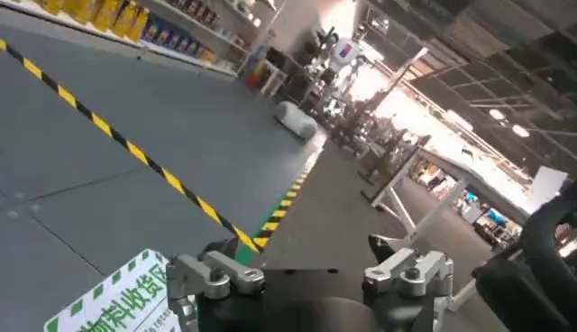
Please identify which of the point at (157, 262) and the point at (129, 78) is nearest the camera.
The point at (157, 262).
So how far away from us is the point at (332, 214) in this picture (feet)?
7.2 ft.
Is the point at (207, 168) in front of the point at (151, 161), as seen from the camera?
No.
